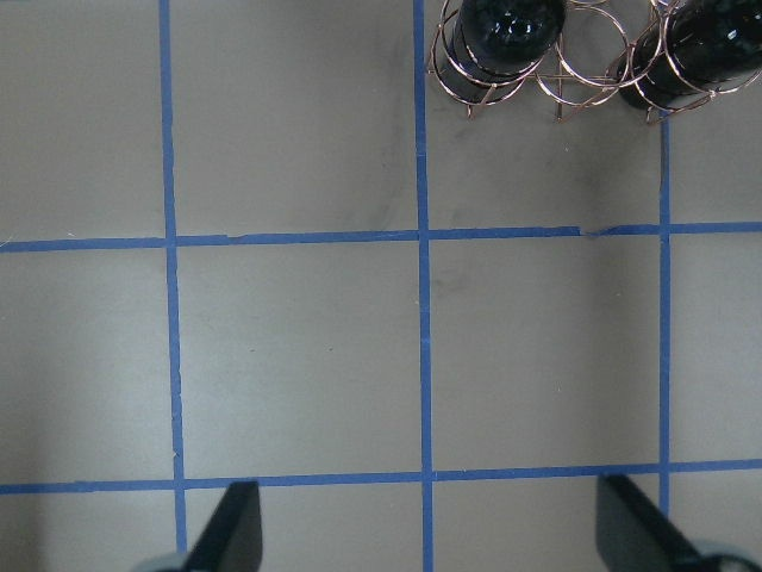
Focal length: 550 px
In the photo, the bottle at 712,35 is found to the right of the gripper.
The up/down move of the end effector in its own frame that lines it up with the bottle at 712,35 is 8.3 in up.
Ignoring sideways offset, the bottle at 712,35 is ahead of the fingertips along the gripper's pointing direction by 9.4 in.
